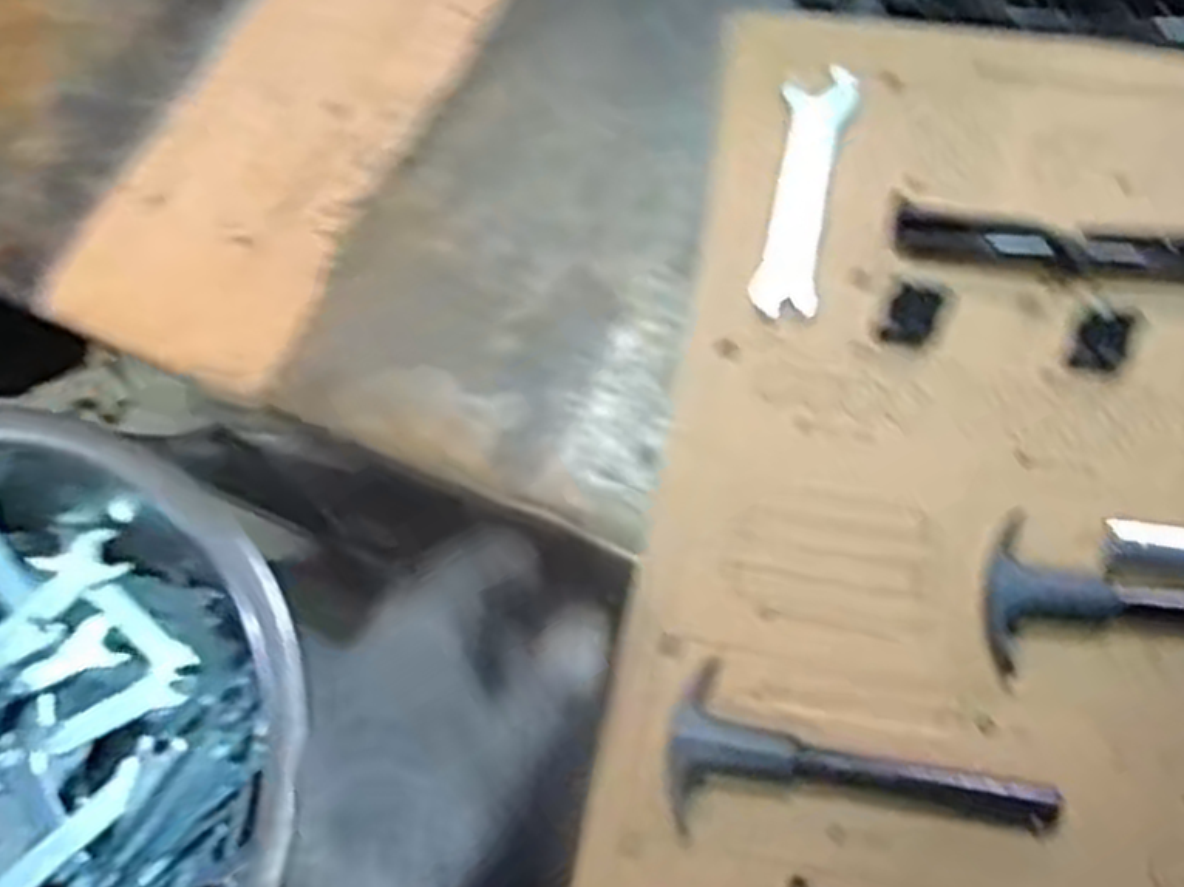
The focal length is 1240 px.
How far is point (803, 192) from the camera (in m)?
0.486
